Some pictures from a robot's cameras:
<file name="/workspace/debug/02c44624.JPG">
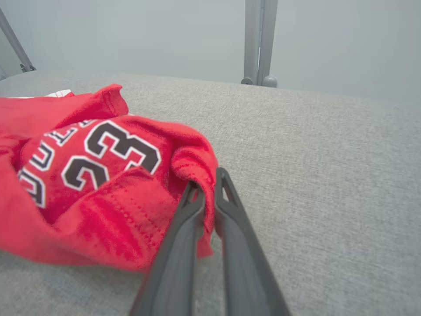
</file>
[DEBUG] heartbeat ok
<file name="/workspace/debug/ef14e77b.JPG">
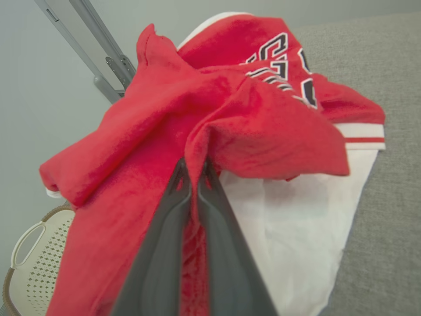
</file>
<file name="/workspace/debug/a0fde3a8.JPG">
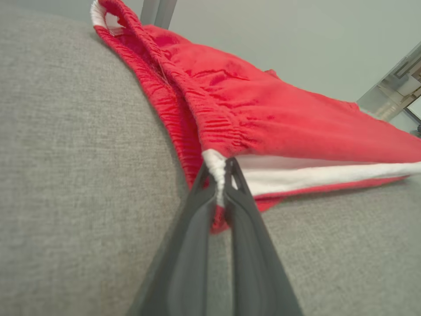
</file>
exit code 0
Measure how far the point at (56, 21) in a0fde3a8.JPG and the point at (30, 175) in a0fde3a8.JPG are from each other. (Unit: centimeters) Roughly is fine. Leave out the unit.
13
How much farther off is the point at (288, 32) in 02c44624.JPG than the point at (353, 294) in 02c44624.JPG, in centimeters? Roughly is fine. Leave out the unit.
41
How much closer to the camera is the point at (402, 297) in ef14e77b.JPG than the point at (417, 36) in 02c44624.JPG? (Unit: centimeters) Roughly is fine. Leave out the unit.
33
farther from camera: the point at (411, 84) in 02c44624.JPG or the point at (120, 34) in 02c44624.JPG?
point at (120, 34) in 02c44624.JPG
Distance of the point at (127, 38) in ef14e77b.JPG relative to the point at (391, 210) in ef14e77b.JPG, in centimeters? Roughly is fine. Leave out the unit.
79
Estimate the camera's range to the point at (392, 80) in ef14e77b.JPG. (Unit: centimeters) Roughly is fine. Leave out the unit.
17
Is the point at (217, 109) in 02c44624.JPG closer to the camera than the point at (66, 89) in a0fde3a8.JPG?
nope
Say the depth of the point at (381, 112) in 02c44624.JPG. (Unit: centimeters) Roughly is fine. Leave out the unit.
24
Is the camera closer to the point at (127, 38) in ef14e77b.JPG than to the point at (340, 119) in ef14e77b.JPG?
nope
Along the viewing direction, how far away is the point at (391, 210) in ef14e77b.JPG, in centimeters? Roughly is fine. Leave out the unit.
13
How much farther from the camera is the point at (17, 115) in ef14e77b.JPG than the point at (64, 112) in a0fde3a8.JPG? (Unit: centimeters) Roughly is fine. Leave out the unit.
38
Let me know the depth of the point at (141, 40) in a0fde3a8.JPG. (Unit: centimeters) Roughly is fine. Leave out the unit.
15
